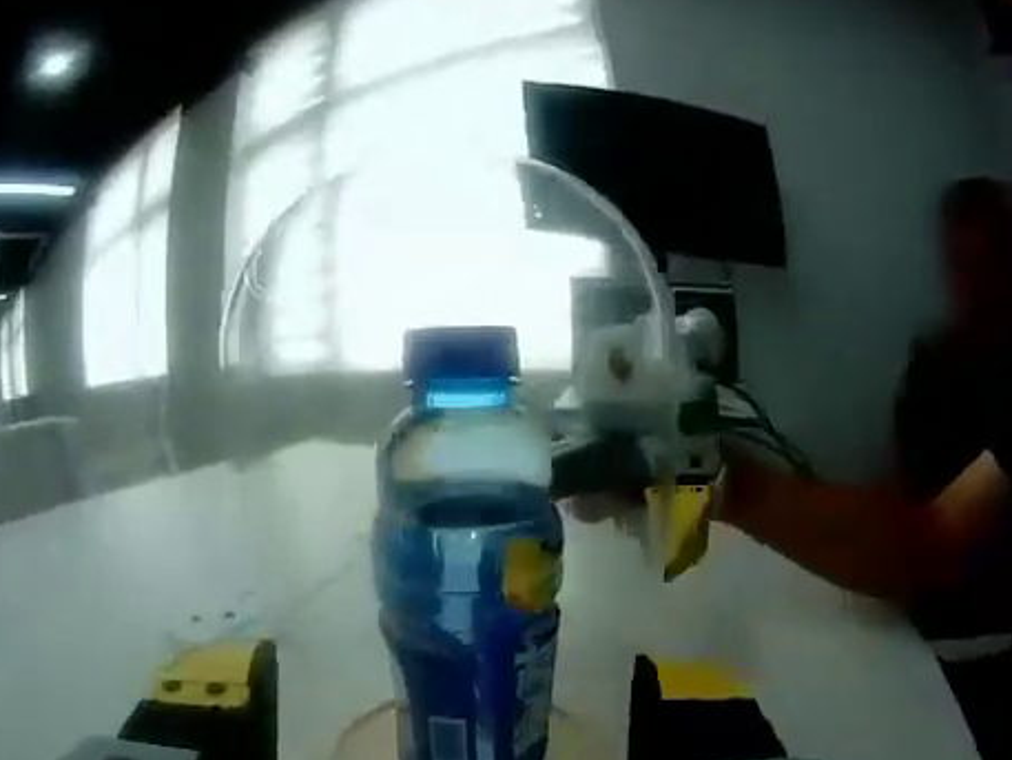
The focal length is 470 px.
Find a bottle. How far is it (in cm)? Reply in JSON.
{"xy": [468, 532], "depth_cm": 14.1}
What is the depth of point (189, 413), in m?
2.215
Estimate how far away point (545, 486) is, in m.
0.153
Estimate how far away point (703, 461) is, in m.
0.230
